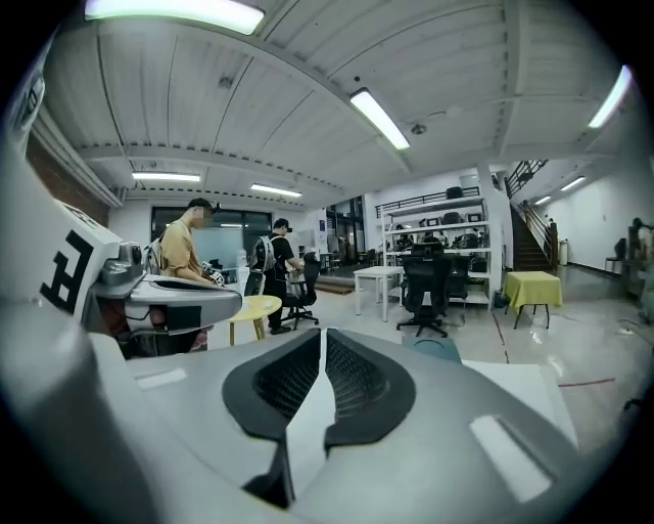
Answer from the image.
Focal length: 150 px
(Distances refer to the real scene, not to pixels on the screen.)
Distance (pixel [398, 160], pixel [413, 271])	2.16 metres
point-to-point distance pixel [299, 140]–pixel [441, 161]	2.90 metres
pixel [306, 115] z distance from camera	1.59 metres
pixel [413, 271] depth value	1.52 metres
